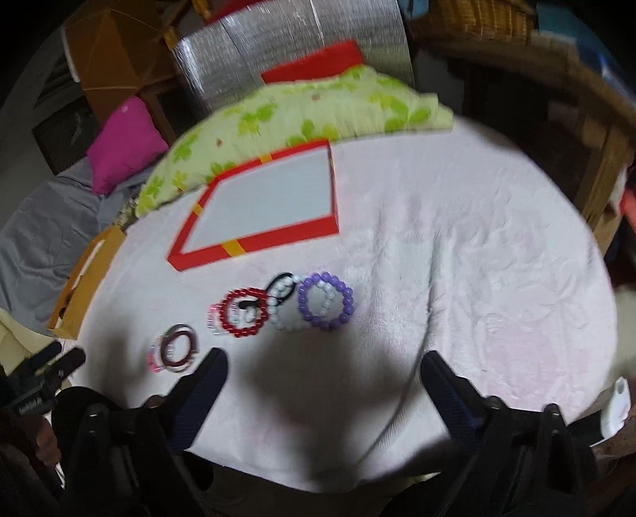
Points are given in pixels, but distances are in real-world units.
**Could you work out the distance between the spot at pixel 233,212 and the spot at pixel 272,370?**
Roughly 289mm.

**ok so the spot at pixel 272,370 and the spot at pixel 205,259, which one is further away from the camera in this shot**
The spot at pixel 205,259.

**Camera distance of the spot at pixel 328,408?**
Roughly 187mm.

**In this picture, how far from the camera is the spot at pixel 232,343?**
Roughly 244mm.

**what is distance of the spot at pixel 203,117 to the camera**
Roughly 902mm.

